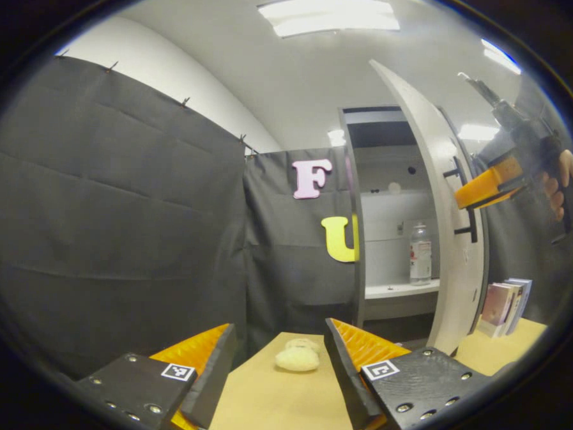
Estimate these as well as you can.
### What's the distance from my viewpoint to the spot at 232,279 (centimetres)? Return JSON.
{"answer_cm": 113.8}

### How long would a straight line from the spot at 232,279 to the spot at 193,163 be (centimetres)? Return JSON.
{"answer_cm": 80.9}

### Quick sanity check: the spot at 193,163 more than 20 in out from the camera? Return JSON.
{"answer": true}

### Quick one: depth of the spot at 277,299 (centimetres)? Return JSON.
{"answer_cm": 116.7}

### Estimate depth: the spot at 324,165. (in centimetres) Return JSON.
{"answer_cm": 148.0}

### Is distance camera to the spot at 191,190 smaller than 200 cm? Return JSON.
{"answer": true}

